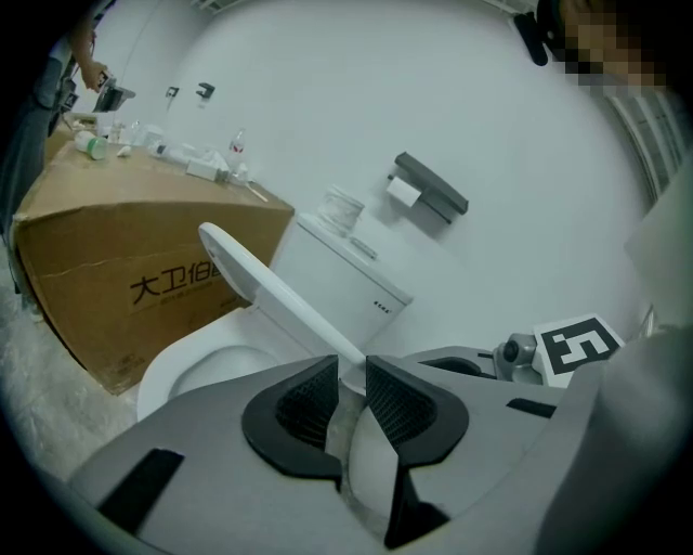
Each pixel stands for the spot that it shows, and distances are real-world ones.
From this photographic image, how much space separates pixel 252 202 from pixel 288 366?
0.57 meters

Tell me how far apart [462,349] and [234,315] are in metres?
0.48

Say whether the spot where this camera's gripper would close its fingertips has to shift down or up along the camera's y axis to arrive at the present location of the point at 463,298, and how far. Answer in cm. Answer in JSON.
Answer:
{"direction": "down", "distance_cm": 4.1}

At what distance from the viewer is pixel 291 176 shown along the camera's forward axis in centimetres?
62.9

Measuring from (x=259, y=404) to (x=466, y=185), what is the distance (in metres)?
0.72

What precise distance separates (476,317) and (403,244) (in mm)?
468

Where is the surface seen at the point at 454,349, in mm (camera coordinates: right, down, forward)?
(109, 77, 145)

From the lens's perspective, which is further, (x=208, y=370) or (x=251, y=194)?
(x=251, y=194)

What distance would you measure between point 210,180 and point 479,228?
3.250ft

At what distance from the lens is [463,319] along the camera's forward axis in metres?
0.62

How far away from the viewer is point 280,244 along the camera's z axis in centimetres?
72.2

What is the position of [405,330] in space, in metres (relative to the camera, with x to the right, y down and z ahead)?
(0.251, 0.243, 0.695)

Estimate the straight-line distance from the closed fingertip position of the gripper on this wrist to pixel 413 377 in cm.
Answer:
4.5

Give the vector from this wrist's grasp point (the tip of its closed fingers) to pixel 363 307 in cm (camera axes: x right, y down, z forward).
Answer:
(2.6, 2.4, 29.2)

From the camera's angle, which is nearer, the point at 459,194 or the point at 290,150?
the point at 459,194

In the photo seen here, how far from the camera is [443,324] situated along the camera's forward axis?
25.57 inches

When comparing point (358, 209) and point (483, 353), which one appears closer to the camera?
point (483, 353)

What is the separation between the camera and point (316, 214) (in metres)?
0.40

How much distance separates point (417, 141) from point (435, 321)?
721mm

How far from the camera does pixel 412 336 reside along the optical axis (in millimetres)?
694

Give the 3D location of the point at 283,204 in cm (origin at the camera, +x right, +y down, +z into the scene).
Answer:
(-28.5, -30.8, 63.8)

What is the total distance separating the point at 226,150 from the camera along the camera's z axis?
0.54 m

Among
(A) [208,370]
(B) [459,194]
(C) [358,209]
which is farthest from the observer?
(B) [459,194]

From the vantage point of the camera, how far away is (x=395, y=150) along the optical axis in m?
0.50

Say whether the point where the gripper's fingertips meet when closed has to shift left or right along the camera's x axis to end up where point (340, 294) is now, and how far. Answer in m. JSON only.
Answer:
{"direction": "left", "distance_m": 0.031}

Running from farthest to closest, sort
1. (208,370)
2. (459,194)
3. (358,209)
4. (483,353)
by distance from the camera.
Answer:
(459,194)
(358,209)
(208,370)
(483,353)

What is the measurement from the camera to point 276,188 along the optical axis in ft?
2.17
